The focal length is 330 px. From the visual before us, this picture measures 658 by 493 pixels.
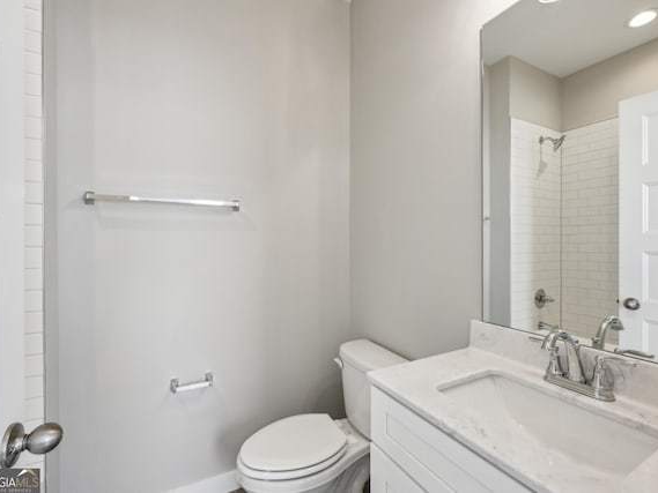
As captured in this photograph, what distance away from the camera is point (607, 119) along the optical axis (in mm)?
858

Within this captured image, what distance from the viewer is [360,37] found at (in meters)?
1.77

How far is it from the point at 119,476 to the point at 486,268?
1.65 m

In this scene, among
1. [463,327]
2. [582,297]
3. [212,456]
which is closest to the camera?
[582,297]

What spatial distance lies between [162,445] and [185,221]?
3.19 ft

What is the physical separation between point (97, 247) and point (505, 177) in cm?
154

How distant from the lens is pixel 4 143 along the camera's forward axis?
21.2 inches

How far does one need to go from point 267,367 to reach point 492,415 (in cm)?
107

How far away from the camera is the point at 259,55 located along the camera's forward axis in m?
1.63

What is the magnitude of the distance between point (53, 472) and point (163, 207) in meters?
1.04

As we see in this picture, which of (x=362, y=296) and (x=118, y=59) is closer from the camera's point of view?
(x=118, y=59)

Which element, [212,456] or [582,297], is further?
[212,456]

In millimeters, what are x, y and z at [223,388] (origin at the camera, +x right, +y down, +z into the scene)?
(-489, 663, 1555)

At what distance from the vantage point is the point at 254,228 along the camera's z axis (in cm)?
162

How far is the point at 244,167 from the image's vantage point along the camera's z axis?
1598mm

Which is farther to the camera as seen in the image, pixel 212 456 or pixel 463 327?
pixel 212 456

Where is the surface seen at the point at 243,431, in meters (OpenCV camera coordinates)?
(-0.41, 0.89, 1.60)

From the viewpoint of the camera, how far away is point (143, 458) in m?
1.41

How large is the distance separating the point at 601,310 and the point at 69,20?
6.67 feet

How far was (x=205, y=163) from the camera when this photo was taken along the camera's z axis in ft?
4.97

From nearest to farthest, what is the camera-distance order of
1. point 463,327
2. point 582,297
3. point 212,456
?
point 582,297 < point 463,327 < point 212,456

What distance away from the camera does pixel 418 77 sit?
1382 millimetres

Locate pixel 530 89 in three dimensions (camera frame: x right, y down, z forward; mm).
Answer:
(644, -503, 1044)
